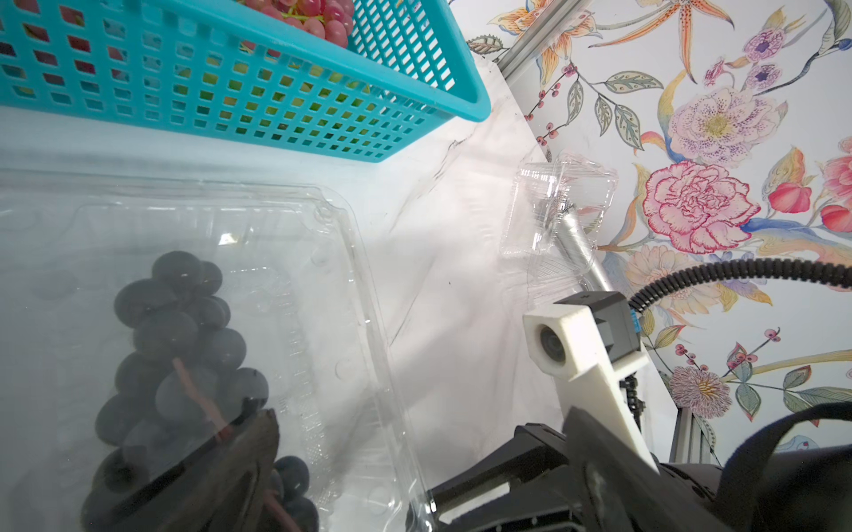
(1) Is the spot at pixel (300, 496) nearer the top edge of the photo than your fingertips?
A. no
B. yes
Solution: A
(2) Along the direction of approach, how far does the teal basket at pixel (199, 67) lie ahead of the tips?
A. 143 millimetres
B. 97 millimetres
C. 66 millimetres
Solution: B
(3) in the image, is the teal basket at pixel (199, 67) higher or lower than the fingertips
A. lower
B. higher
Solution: B
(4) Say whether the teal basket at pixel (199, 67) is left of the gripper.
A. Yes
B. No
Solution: A
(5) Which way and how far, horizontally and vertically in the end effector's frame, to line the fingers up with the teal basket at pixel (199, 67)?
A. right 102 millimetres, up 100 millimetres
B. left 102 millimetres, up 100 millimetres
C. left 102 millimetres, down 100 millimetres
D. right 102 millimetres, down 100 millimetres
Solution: B
